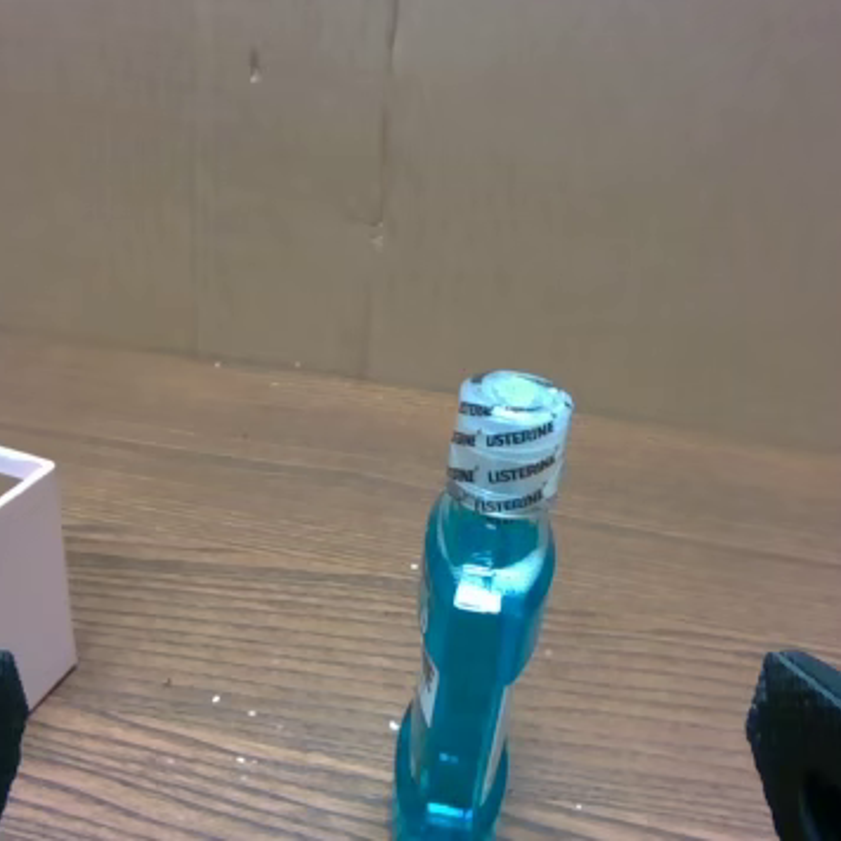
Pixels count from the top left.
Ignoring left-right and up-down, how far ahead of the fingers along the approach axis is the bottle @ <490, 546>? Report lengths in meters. ~0.100 m.
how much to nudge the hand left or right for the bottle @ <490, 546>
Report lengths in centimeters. 3.0 cm to the right.
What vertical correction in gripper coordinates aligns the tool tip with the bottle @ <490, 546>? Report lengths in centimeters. 4.7 cm down.
